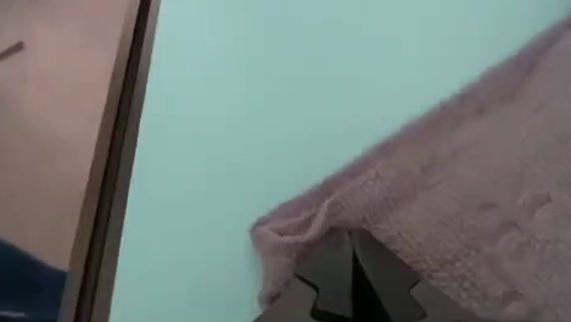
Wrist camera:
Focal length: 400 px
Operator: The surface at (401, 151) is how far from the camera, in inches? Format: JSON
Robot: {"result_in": 5.1}
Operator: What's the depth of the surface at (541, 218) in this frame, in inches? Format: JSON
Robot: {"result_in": 4.6}
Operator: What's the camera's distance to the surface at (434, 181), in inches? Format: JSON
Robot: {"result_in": 4.9}
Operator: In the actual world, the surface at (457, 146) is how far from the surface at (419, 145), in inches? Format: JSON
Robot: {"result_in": 0.5}
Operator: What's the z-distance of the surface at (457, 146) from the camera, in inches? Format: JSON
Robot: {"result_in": 5.1}
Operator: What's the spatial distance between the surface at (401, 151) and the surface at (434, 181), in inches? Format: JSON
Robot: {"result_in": 0.6}
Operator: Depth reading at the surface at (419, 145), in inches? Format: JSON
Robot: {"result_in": 5.1}
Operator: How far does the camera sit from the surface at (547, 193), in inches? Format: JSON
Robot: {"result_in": 4.7}
